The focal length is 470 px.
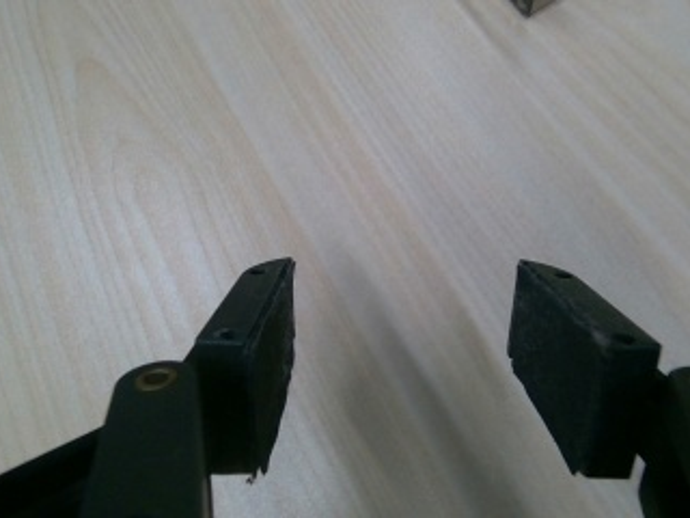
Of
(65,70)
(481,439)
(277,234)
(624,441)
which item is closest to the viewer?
(624,441)

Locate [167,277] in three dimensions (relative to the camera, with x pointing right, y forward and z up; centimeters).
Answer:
(-5.3, 14.1, -0.5)

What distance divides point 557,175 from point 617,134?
2.3cm

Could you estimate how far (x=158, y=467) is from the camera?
52 mm

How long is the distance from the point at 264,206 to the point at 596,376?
0.103 metres

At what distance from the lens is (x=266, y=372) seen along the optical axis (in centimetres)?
7.6

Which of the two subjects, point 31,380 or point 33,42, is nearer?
point 31,380

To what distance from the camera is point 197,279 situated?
5.49 inches

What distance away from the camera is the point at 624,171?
13.3cm

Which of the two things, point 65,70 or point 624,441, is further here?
point 65,70

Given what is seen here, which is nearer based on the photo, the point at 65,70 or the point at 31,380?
the point at 31,380

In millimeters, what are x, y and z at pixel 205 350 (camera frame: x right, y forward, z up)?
(-20, 69, -13)

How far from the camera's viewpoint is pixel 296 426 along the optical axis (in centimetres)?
12.6

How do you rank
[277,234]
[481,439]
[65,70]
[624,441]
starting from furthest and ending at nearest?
[65,70]
[277,234]
[481,439]
[624,441]

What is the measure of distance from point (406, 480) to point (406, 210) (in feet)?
0.241

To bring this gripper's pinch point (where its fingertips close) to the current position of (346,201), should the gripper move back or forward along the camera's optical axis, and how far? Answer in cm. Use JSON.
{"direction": "forward", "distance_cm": 2.8}

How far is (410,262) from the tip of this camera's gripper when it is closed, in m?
0.023

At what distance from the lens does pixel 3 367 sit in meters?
0.139

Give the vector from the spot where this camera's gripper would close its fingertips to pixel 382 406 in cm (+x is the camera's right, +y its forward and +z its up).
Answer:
(-0.2, 1.3, -3.3)

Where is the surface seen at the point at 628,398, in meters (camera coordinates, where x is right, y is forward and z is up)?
(0.041, 0.067, -0.020)

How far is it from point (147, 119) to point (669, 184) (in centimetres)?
16.1

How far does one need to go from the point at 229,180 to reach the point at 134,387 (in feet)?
0.302

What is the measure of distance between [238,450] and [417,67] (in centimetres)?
12.5

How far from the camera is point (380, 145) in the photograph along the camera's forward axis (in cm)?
14.4

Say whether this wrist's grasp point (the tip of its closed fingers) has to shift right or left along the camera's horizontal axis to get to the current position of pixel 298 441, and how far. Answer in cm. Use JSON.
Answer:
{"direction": "left", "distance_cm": 2.4}

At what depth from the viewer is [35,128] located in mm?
159

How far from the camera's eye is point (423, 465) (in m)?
0.120
